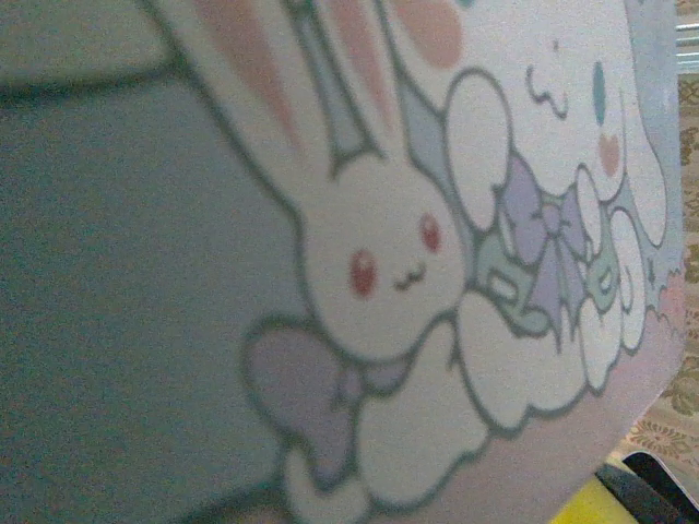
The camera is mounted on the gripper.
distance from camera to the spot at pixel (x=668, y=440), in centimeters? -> Approx. 48.9 centimetres
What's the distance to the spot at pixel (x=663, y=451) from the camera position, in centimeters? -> Approx. 49.0 centimetres
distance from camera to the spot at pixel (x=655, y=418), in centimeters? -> Approx. 50.0 centimetres
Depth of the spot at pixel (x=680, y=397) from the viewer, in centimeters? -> Approx. 48.9 centimetres
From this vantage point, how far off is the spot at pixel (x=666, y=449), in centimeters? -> Approx. 48.9 centimetres
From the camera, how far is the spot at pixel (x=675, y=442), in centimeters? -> Approx. 48.6 centimetres
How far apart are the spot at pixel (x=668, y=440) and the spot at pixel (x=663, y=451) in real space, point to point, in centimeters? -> Approx. 1.4 centimetres
